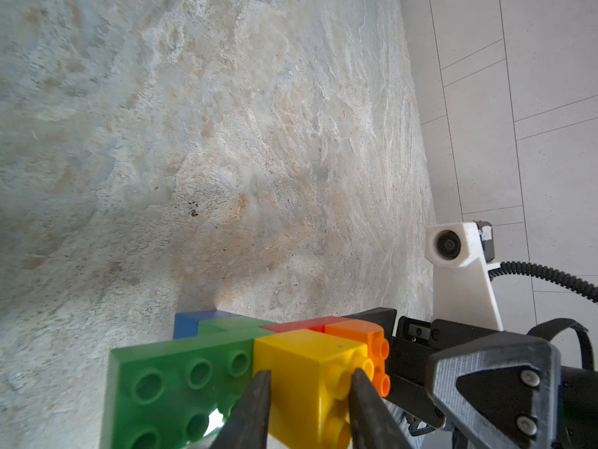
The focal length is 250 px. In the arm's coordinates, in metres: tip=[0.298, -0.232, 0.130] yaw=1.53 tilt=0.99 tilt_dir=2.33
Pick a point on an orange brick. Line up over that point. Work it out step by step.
Orange brick: pixel (369, 329)
Where the gripper would land: (185, 334)
Offset right in the picture ≈ 0.032 m
Offset up in the picture ≈ 0.013 m
Picture right, in the arm's axes = (cos(yaw), sin(yaw)) = (cos(1.53), sin(1.53)) = (0.041, 0.999)
Picture up, in the arm's axes = (-sin(yaw), cos(yaw)) = (-0.999, 0.041)
Move = offset right * picture right + offset up * picture up = 0.032 * (0.041, 0.999) + 0.013 * (-0.999, 0.041) = (-0.012, 0.033) m
Target = tip + move = (0.298, -0.232) + (-0.012, 0.033) = (0.286, -0.199) m
Length of the move = sqrt((-0.012)^2 + 0.033^2) = 0.035 m
Lined up before the move (within 0.02 m)? 0.035 >= 0.02, so no
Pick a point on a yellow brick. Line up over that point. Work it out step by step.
Yellow brick: pixel (311, 360)
Where the gripper would land: (185, 334)
Offset right in the picture ≈ -0.012 m (measured in the arm's xy plane; from this camera angle, the point appears right of the landing spot)
Offset up in the picture ≈ 0.011 m (measured in the arm's xy plane; from this camera angle, the point appears below the landing spot)
Picture right, in the arm's axes = (cos(yaw), sin(yaw)) = (cos(1.53), sin(1.53)) = (0.041, 0.999)
Picture up, in the arm's axes = (-sin(yaw), cos(yaw)) = (-0.999, 0.041)
Move = offset right * picture right + offset up * picture up = -0.012 * (0.041, 0.999) + 0.011 * (-0.999, 0.041) = (-0.011, -0.012) m
Target = tip + move = (0.298, -0.232) + (-0.011, -0.012) = (0.287, -0.244) m
Length of the move = sqrt((-0.011)^2 + (-0.012)^2) = 0.016 m
Lined up before the move (within 0.02 m)? 0.016 < 0.02, so yes
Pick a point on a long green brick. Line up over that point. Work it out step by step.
Long green brick: pixel (169, 381)
Where the gripper would land: (185, 334)
Offset right in the picture ≈ -0.043 m
Offset up in the picture ≈ 0.005 m (measured in the arm's xy plane; from this camera angle, the point appears below the landing spot)
Picture right, in the arm's axes = (cos(yaw), sin(yaw)) = (cos(1.53), sin(1.53)) = (0.041, 0.999)
Picture up, in the arm's axes = (-sin(yaw), cos(yaw)) = (-0.999, 0.041)
Move = offset right * picture right + offset up * picture up = -0.043 * (0.041, 0.999) + 0.005 * (-0.999, 0.041) = (-0.007, -0.043) m
Target = tip + move = (0.298, -0.232) + (-0.007, -0.043) = (0.291, -0.275) m
Length of the move = sqrt((-0.007)^2 + (-0.043)^2) = 0.044 m
Lined up before the move (within 0.02 m)? 0.044 >= 0.02, so no
